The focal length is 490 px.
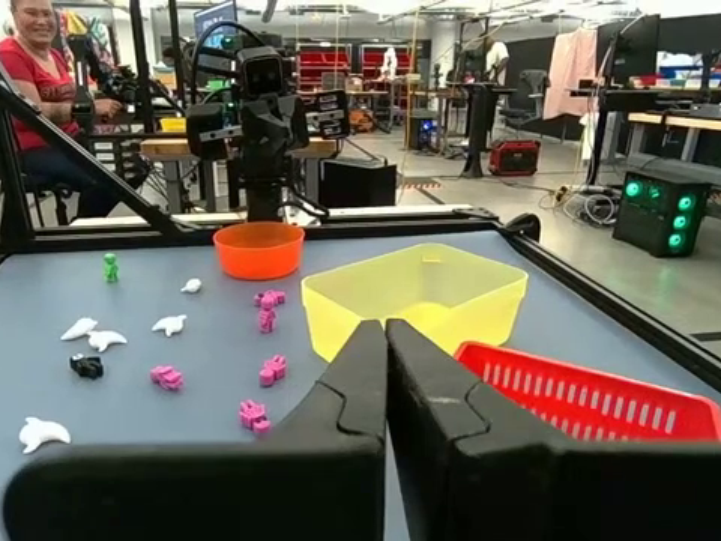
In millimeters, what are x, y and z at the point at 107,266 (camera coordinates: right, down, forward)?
(-312, -5, 587)

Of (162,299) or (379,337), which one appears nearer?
(379,337)

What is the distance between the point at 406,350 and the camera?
0.088 metres

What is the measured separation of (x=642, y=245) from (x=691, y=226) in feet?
0.867

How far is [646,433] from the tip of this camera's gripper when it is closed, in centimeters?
28.5

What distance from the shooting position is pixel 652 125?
305.2 cm

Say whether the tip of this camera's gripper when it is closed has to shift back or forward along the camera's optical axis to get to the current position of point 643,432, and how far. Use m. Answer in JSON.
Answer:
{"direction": "forward", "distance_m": 0.208}

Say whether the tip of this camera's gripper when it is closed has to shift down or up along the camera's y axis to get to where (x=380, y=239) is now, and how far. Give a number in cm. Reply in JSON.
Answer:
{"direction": "up", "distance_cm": 6.6}

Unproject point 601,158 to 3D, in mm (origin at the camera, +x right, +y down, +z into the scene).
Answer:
(1822, -848, 3799)

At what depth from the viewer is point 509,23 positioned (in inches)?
155.86

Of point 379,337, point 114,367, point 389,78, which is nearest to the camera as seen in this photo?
point 379,337

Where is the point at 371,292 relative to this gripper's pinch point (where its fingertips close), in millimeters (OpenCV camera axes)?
(6, 4, 397)

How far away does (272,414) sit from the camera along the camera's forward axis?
36.4cm

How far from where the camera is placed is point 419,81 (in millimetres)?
4215

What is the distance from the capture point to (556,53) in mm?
3668

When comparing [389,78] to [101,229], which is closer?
[101,229]

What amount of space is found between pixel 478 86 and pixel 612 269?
2.091 m

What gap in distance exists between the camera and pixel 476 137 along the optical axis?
412.3 cm

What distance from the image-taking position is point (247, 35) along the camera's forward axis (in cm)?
59.0

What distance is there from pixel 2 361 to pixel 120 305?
0.424 ft

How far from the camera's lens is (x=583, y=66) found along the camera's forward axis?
3.495 meters

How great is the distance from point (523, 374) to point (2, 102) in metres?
0.705

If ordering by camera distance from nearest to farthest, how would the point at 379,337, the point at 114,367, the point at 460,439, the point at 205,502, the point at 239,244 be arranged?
1. the point at 205,502
2. the point at 460,439
3. the point at 379,337
4. the point at 114,367
5. the point at 239,244

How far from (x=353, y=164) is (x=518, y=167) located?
7.384 feet

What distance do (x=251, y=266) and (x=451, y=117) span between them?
4.090m

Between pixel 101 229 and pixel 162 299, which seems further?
pixel 101 229

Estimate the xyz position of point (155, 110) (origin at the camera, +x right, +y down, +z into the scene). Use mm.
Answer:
(-944, -736, 2200)
